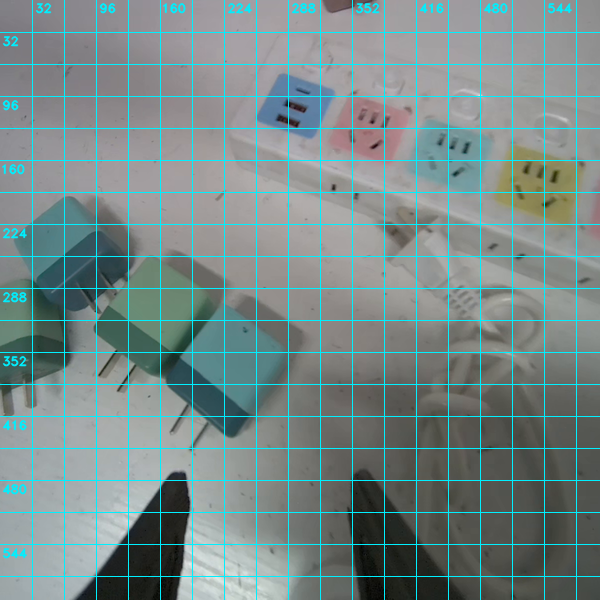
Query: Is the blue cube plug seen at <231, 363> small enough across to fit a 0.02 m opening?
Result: no
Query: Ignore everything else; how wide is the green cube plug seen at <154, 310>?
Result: approx. 0.043 m
